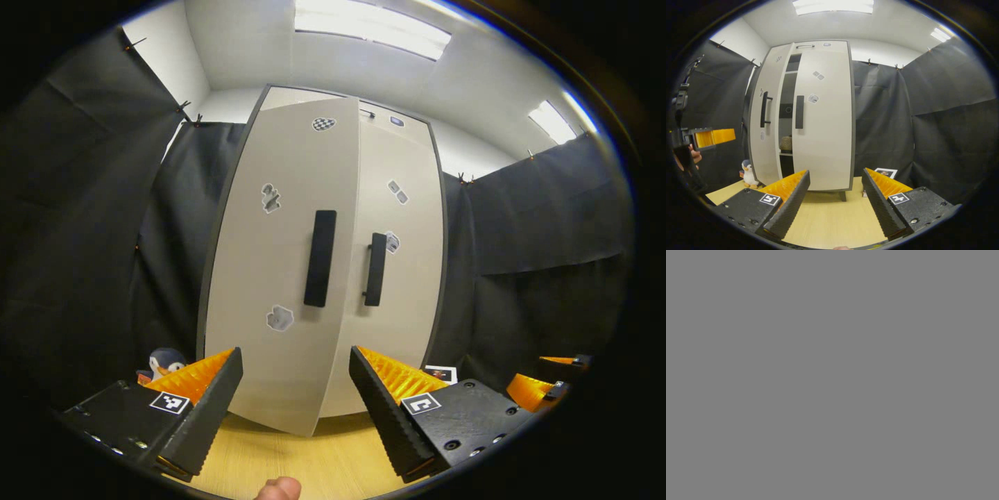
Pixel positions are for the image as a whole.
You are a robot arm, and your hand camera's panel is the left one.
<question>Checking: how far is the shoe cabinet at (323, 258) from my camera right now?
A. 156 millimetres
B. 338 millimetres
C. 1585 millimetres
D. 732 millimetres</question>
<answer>B</answer>
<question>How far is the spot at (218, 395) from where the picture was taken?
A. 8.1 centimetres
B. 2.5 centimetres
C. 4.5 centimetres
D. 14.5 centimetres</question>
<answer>A</answer>
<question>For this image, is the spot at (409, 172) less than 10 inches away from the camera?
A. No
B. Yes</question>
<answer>A</answer>
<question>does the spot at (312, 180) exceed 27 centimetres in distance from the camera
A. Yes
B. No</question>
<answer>A</answer>
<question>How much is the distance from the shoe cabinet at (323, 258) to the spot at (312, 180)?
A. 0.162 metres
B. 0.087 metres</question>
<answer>A</answer>
